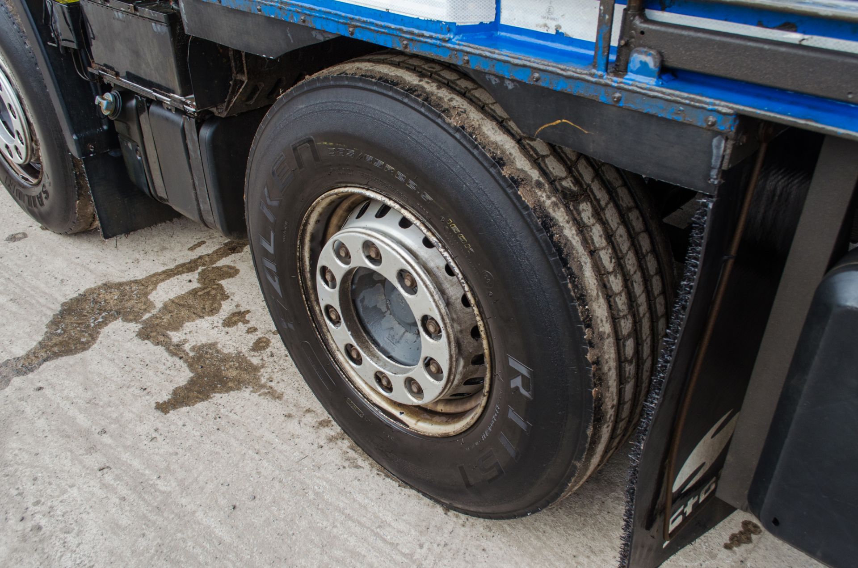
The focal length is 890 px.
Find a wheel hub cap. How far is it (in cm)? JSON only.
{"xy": [397, 310], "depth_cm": 214.9}
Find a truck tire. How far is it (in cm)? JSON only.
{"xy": [455, 283], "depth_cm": 187.4}
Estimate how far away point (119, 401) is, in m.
2.62
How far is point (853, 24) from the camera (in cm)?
121.7
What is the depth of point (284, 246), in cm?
221.1
